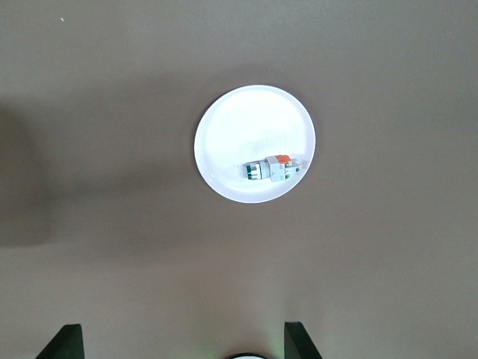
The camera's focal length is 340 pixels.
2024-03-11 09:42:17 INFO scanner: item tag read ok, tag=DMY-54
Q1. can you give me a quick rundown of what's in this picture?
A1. a round white plate sits on a plain brownish-grey surface, with a small white, orange and green gadget-like piece on it. two black gripper tips poke in at the bottom edge, and there's a soft shadow on the left.

Q2. To get the tool pointing straight at the point seen at <275, 168>, which way do I go and by how much (centimeters)? Roughly is fine.
A2. Right: 12 cm; up: 7 cm

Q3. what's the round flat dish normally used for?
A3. serving food

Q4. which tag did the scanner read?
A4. DMY-54

Q5. Let me know the depth of the point seen at <275, 168>. (Unit: centimeters) Roughly is fine.
A5. 52 cm

Q6. where's the point seen at <227, 138> from the tool tip, lateral vertical and depth
(Unit: centimeters) Roughly is fine.
A6. Right: 5 cm; up: 12 cm; forward: 38 cm

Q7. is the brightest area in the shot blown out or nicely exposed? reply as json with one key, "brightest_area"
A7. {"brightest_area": "blown out"}

